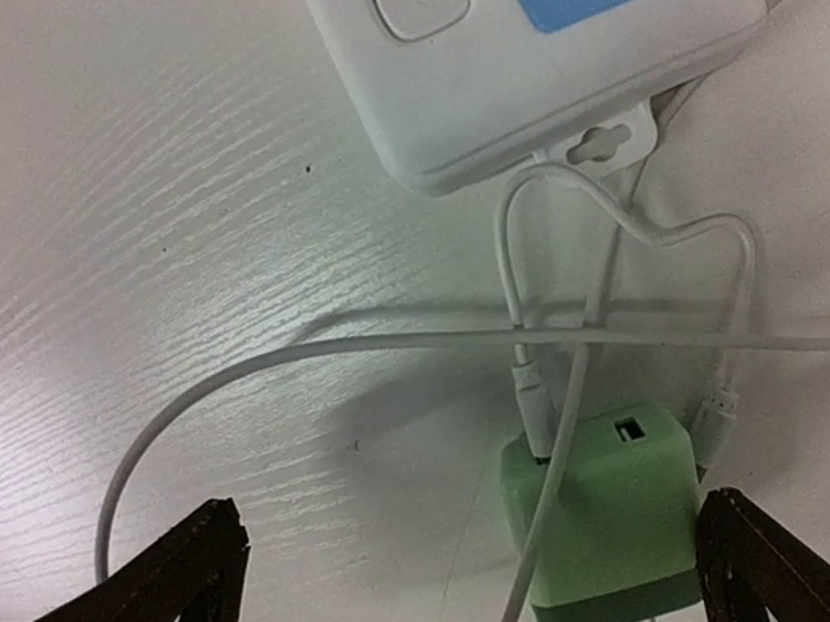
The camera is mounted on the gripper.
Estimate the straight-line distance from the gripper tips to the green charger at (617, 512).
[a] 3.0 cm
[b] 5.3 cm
a
